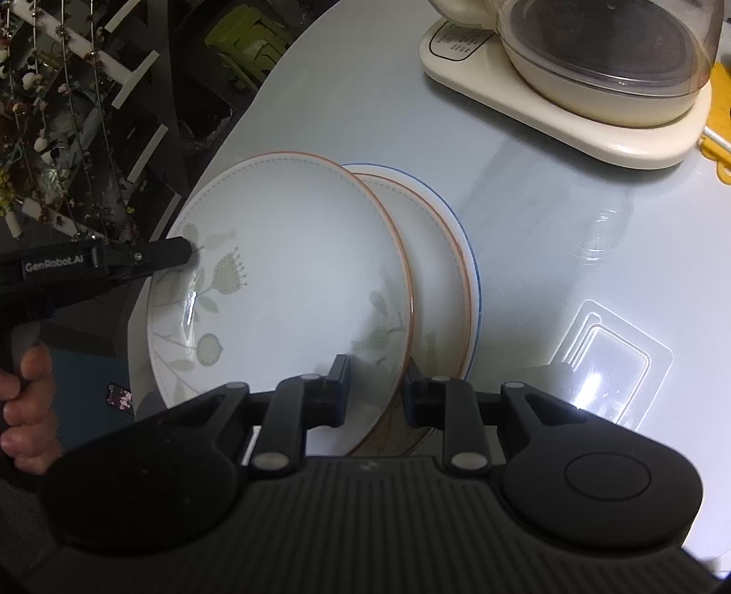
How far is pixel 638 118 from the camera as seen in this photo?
0.131 meters

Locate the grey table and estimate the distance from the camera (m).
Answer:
[548, 219], 0.185 m

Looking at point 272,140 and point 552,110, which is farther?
point 272,140

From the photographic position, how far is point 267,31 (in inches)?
46.03

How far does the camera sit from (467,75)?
20.3cm

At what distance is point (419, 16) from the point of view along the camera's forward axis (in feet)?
1.016

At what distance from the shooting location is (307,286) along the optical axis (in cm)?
16.9

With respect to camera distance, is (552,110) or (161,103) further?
(161,103)

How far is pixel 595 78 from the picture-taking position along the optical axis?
12.7 cm

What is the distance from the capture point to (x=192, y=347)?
0.187 m

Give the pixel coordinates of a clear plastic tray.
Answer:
(612,361)

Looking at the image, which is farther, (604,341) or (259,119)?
(259,119)

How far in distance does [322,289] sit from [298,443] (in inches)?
4.19

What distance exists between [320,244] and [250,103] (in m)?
2.096

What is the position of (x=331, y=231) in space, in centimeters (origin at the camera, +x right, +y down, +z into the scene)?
(-1.9, -2.4, 15.7)

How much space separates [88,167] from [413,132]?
48.47 inches

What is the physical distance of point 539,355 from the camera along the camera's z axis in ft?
0.549

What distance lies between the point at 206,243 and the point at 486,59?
8.94 inches

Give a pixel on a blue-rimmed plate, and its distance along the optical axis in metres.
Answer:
(472, 278), 0.151 metres

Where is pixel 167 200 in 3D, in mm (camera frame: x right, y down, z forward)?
(-833, -334, 1188)
